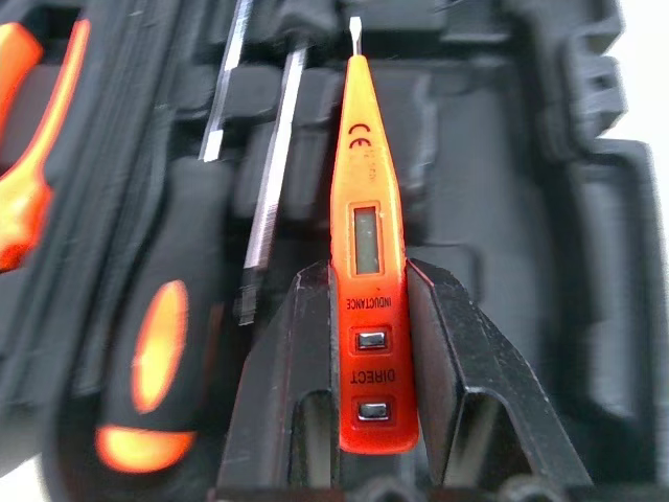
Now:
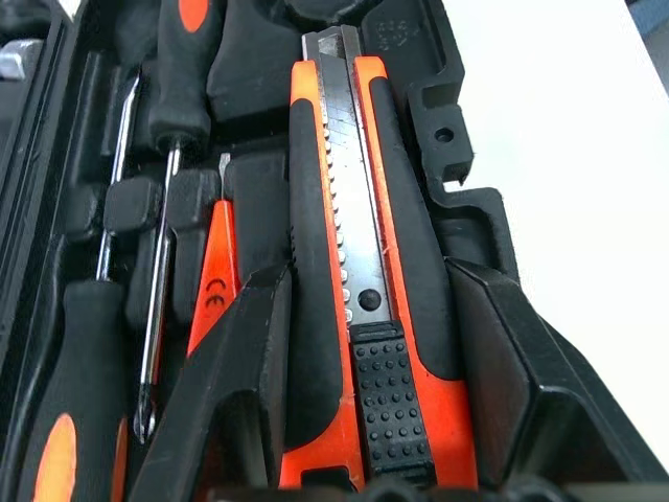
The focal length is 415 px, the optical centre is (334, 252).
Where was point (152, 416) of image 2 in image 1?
[249, 301]
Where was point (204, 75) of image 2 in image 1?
out of view
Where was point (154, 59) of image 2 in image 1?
out of view
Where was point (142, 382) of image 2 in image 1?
[248, 267]
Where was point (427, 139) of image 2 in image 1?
[580, 84]
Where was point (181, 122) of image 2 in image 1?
[315, 20]
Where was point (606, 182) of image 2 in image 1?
out of view
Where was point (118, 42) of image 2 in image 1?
out of view
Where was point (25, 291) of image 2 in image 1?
[133, 155]
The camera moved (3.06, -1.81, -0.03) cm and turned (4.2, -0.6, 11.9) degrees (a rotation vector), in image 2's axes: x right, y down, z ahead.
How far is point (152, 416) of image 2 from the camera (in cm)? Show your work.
Same point in image 1: (249, 301)
Lens distortion: small
Corrected for the turn = (249, 301) rotated by (-4.2, 0.6, -11.9) degrees = (268, 348)
Shift in x = 268 - 152 = 116 px
Pixels from centre = 268 - 334 = -66 px
Depth = (focal length * move right - pixels from centre * move ahead) / shift = (415 * 3.06 - (-66) * (-0.03)) / 116 = (1269.9 - 1.98) / 116 = 1267.92 / 116 = 10.9 cm
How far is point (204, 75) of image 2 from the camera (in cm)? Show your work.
Same point in image 1: out of view, so can't triangulate
Depth by eye: about 14.5 cm
